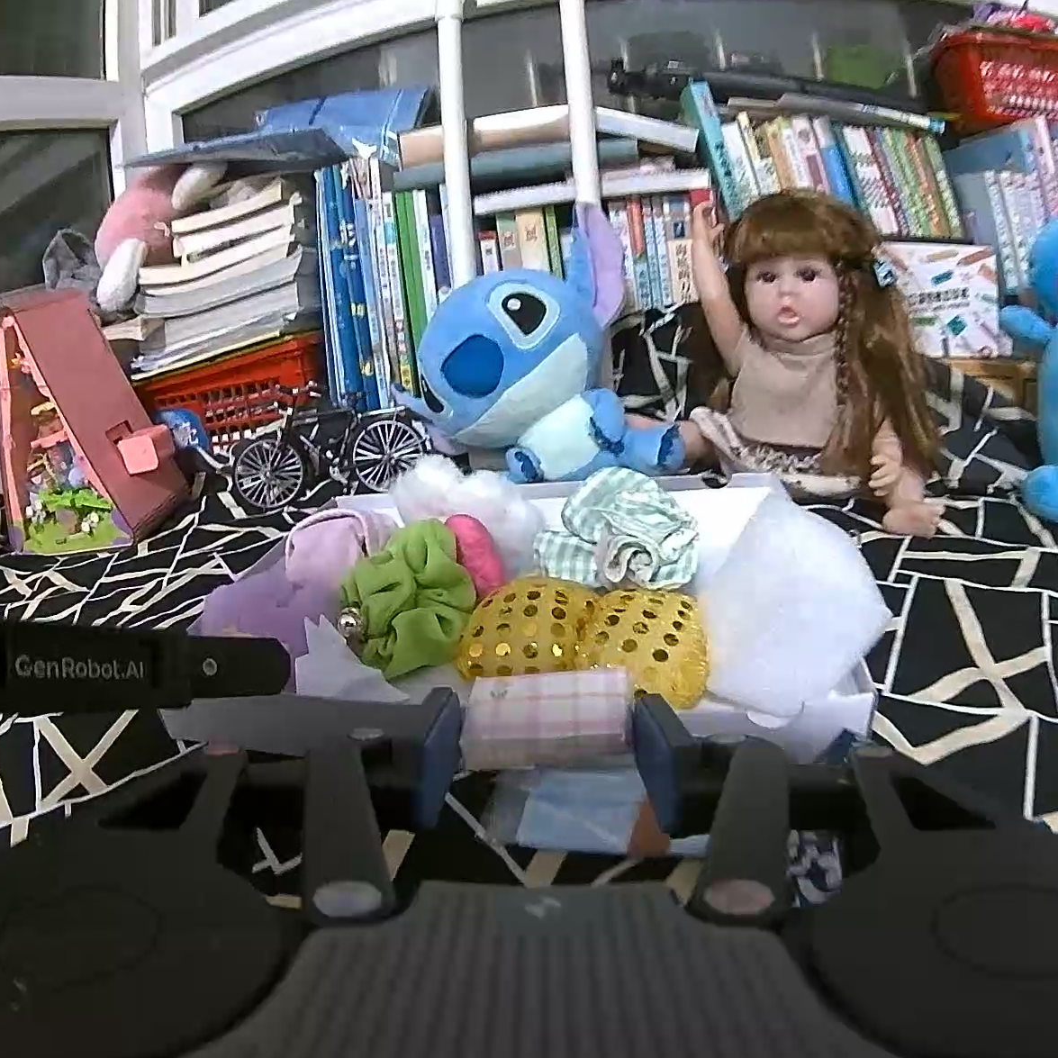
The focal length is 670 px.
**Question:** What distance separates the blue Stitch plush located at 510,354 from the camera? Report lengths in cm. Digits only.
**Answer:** 44.4

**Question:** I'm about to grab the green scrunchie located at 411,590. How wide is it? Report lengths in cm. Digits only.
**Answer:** 5.5

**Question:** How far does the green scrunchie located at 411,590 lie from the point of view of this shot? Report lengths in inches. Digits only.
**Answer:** 12.2

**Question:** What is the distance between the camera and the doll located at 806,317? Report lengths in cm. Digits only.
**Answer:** 40.2

